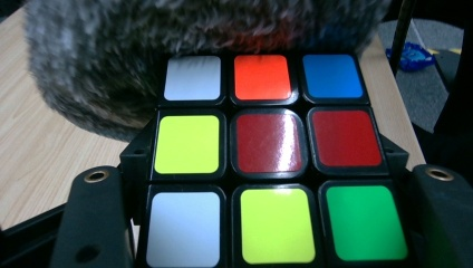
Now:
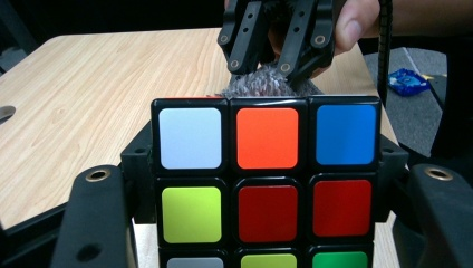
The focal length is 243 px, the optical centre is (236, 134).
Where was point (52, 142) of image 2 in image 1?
[36, 114]
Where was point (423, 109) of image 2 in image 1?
[425, 86]
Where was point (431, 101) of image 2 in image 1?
[434, 76]
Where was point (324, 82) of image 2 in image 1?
hidden
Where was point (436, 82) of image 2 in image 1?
[441, 57]
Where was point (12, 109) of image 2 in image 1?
out of view
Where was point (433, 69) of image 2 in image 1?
[439, 43]
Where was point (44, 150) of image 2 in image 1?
[27, 123]
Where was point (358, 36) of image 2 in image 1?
out of view
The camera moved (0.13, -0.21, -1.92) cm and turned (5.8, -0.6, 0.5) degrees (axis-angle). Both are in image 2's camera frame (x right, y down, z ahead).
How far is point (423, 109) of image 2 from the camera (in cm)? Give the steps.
Same point in image 1: (425, 86)
Lens distortion: small
Without the rotation = (425, 86) rotated by (-5.8, 0.6, -0.5) degrees = (426, 109)
Shift in x = 426 − 423 = 3 px, too small to triangulate
Depth ≈ 110.8 cm
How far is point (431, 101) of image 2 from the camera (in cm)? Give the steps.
Same point in image 1: (434, 76)
Lens distortion: small
Without the rotation = (434, 76) rotated by (-5.8, 0.6, -0.5) degrees = (434, 99)
Shift in x = 434 − 431 = 3 px, too small to triangulate
Depth ≈ 114.2 cm
